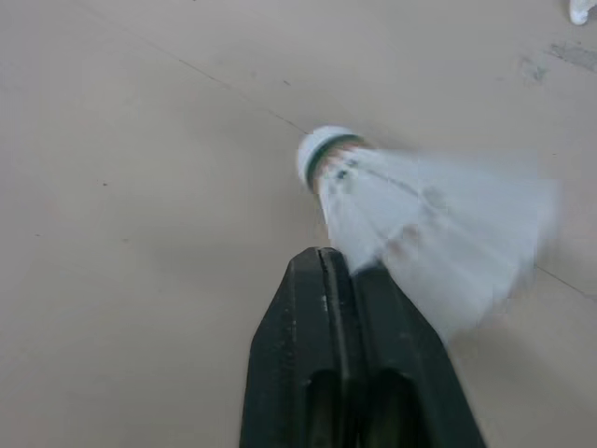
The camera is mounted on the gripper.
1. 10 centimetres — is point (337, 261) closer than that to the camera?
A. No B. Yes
B
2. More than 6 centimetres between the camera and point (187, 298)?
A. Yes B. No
A
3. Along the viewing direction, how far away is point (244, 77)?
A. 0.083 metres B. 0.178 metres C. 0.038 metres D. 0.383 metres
B
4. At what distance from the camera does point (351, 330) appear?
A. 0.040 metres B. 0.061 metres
B
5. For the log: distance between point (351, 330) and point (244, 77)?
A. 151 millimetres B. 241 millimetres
A
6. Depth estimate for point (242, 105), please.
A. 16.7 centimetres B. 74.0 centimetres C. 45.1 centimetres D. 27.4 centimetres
A
